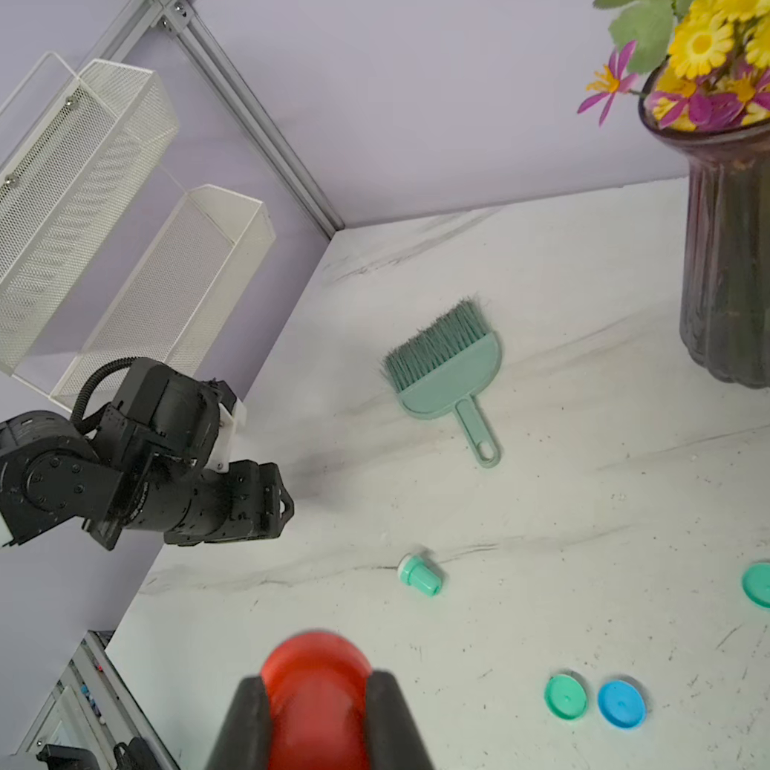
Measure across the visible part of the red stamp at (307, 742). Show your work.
Physical size ~ 1.4 cm
Edge pixels: (271, 742), (364, 742)
Apparent size = 364 - 271 = 93 px
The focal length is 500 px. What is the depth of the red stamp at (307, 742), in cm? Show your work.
Distance = focal length * physical size / apparent size = 500 * 1.4 / 93 = 7.5 cm
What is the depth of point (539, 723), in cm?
34.8
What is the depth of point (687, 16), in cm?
23.1
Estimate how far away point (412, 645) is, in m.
0.430
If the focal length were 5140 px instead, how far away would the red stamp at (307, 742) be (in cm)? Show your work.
Distance = focal length * physical size / apparent size = 5140 * 1.4 / 93 = 77.4 cm
